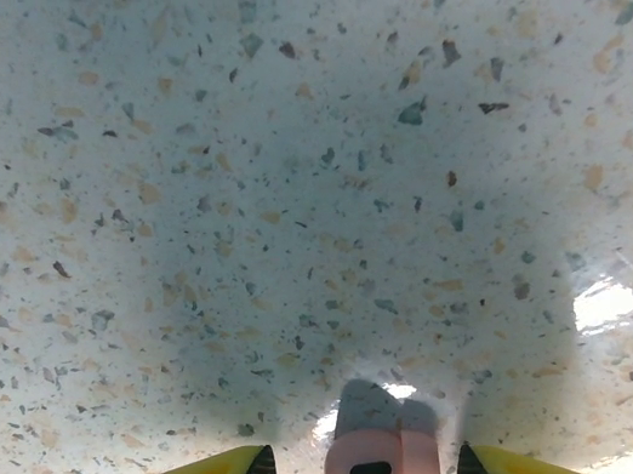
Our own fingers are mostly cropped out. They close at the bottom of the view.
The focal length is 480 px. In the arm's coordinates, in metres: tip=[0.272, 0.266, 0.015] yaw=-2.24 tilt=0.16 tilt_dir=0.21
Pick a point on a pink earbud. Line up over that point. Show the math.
Pink earbud: pixel (381, 464)
Spot straight below the gripper: (366, 470)
Offset right in the image ≈ 0.004 m
Offset up in the image ≈ 0.007 m
Image right, in the arm's axes = (cos(yaw), sin(yaw)) = (cos(-2.24), sin(-2.24)) = (-0.620, -0.784)
Image up, in the arm's axes = (-sin(yaw), cos(yaw)) = (0.784, -0.620)
Move = offset right × image right + offset up × image up = 0.004 × (-0.620, -0.784) + 0.007 × (0.784, -0.620) = (0.003, -0.007) m
New position = tip + move = (0.272, 0.266) + (0.003, -0.007) = (0.275, 0.259) m
Distance to move = √(0.003² + (-0.007)²) = 0.008 m
Lined up already (within 0.02 m)? 0.008 < 0.02, so yes
